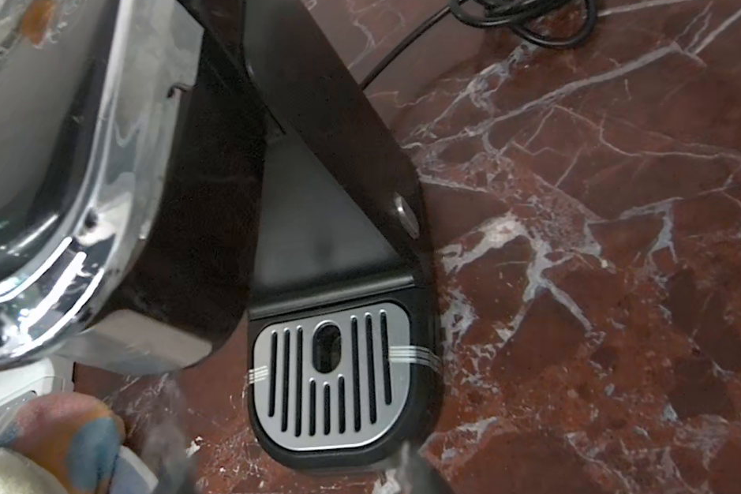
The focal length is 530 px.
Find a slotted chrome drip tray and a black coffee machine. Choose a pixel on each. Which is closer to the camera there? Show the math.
Slotted chrome drip tray: pixel (331, 366), depth ≈ 31.7 cm
Black coffee machine: pixel (173, 182), depth ≈ 15.6 cm
Comparison: 15.6 < 31.7
Closer: black coffee machine
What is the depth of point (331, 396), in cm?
29.8
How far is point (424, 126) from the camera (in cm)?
38.6
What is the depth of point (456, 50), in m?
0.405
